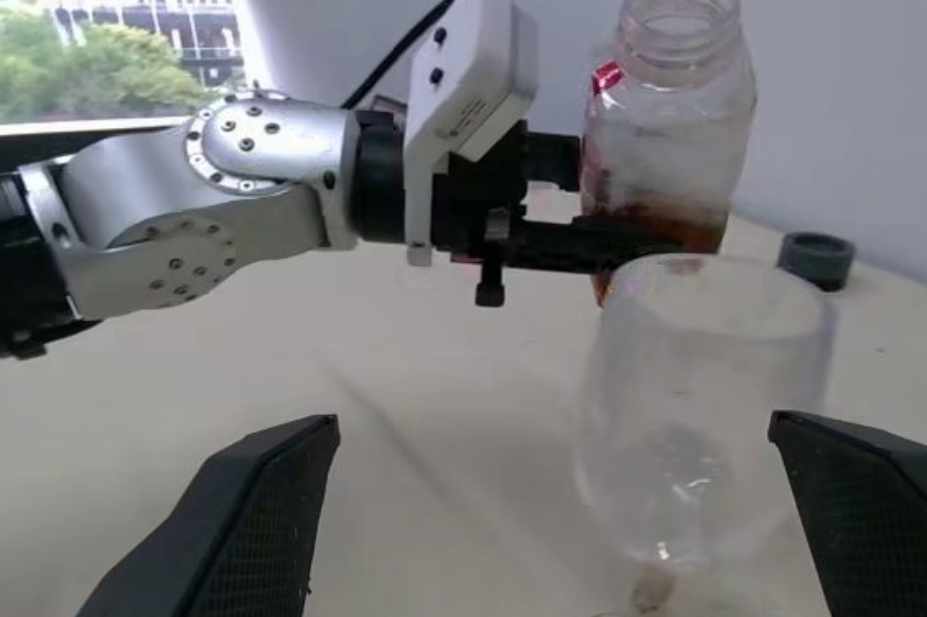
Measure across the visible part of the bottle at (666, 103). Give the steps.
True size ≈ 5.8 cm
Endpoints: (592, 86), (751, 123)
Apparent size = sqrt((751 - 592)^2 + (123 - 86)^2) = 163 px
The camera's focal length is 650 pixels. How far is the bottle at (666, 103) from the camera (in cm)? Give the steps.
Depth = focal length * true size / apparent size = 650 * 5.8 / 163 = 23.1 cm
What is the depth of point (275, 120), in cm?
25.4
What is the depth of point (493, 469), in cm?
36.9
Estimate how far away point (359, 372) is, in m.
0.454
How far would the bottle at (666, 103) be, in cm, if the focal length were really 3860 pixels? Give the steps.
Depth = focal length * true size / apparent size = 3860 * 5.8 / 163 = 137.3 cm
